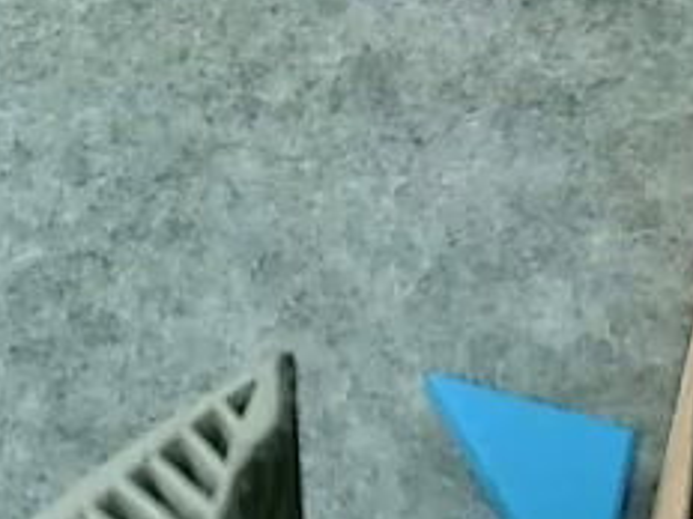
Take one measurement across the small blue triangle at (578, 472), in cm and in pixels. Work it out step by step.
Physical size ~ 2.3 cm
Opposite edges: (503, 517), (631, 441)
Size in pixels = sqrt((631 - 503)**2 + (517 - 441)**2) = 149 px
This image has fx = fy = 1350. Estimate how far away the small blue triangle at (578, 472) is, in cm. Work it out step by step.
Depth = focal length * physical size / size in pixels = 1350 * 2.3 / 149 = 20.8 cm
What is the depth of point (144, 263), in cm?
23.1
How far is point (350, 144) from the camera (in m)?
0.24
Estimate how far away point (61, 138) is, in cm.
24.3
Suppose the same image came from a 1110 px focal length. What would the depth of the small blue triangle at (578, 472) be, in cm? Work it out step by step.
Depth = focal length * physical size / size in pixels = 1110 * 2.3 / 149 = 17.1 cm
